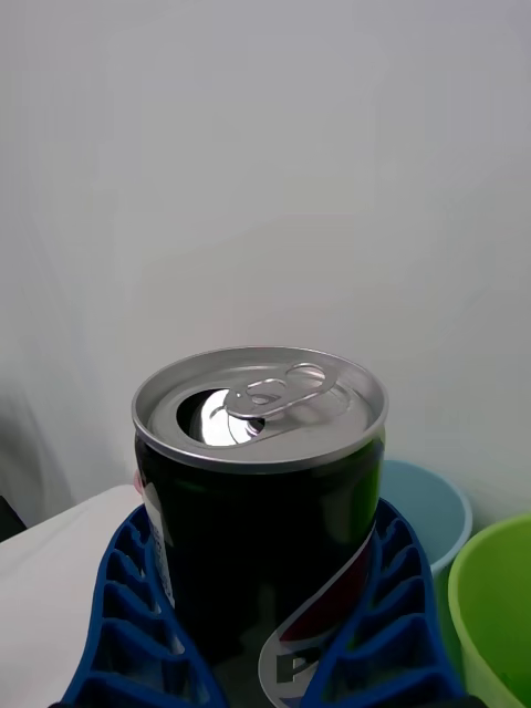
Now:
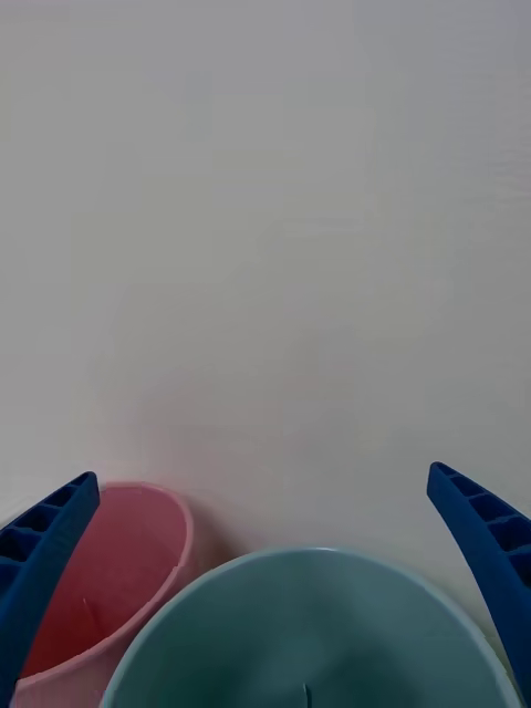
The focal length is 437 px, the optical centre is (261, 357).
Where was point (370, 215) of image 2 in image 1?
[406, 245]
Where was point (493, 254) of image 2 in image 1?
[473, 267]
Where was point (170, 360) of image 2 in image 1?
[285, 336]
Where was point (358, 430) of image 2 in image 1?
[402, 377]
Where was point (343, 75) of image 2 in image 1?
[391, 170]
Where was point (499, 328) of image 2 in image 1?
[478, 308]
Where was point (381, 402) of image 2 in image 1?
[414, 357]
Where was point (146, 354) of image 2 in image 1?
[269, 333]
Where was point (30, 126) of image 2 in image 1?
[207, 191]
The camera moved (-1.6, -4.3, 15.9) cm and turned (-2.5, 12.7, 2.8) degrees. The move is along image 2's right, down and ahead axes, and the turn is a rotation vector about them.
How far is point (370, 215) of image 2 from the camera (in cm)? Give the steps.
In image 1: (406, 245)
Lens distortion: small
Corrected for the turn = (406, 245) rotated by (2.5, -12.7, -2.8) degrees = (300, 226)
Disparity in x = 300 − 370 = -70 px
Pixels from centre = 300 − 261 = 39 px
Depth = (focal length × move right − pixels from centre × move ahead) / disparity = (437 × (-1.6) − 39 × 15.9) / (-70) = (-699.2 − 620.1) / (-70) = -1319.3 / (-70) = 18.8 cm
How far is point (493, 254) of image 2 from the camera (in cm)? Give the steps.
In image 1: (473, 267)
Lens distortion: small
Corrected for the turn = (473, 267) rotated by (2.5, -12.7, -2.8) degrees = (360, 247)
Disparity in x = 360 − 493 = -133 px
Pixels from centre = 360 − 261 = 99 px
Depth = (focal length × move right − pixels from centre × move ahead) / disparity = (437 × (-1.6) − 99 × 15.9) / (-133) = (-699.2 − 1574.1) / (-133) = -2273.3 / (-133) = 17.1 cm
